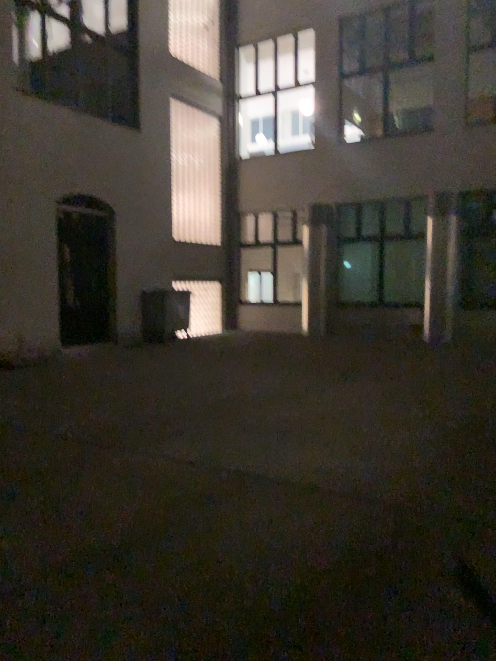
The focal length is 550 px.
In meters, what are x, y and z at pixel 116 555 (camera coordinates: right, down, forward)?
(-0.68, 1.20, 2.85)

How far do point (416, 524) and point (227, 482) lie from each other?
1.24 m

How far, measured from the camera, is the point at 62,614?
2.35 metres

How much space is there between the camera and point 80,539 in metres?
2.98

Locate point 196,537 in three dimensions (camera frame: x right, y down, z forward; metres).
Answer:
(-0.27, 1.16, 2.98)

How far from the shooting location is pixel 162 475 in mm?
3820

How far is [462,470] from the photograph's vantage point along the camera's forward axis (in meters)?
3.76

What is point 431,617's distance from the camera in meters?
2.31

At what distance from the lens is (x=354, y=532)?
3027 millimetres

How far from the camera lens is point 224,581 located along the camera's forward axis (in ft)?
8.44

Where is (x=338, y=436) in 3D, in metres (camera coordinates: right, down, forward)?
(0.71, 0.88, 4.28)

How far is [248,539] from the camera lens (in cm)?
296

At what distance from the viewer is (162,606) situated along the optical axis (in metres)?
2.40

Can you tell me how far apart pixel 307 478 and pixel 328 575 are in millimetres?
1095
